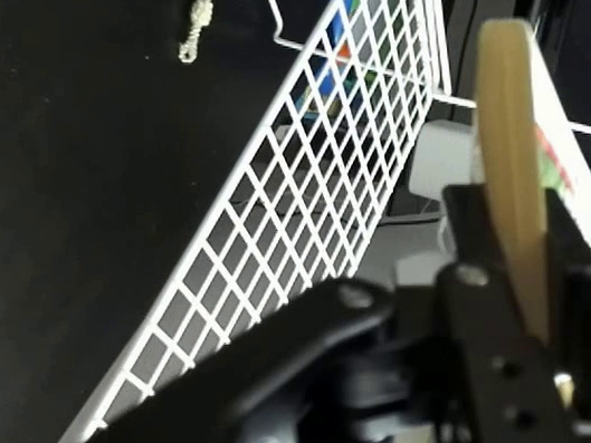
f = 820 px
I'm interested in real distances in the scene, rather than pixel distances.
Input: Distance, point [257, 36] to point [240, 377]?
Output: 76.4 centimeters
Input: I'd like to know how much farther point [370, 257] is than point [303, 319] from where the camera is.
Output: 119.4 centimeters
Input: What's the distance to point [257, 36] from the camera position?
Output: 83.8 centimeters
Input: how far away is point [364, 429] from the camera in this shot
Output: 12.5 centimeters
Input: What distance separates point [240, 377] from the camera?
Output: 10.4 centimeters
Input: in the picture how much farther away point [31, 287] is than point [552, 369]
Output: 55.2 centimeters
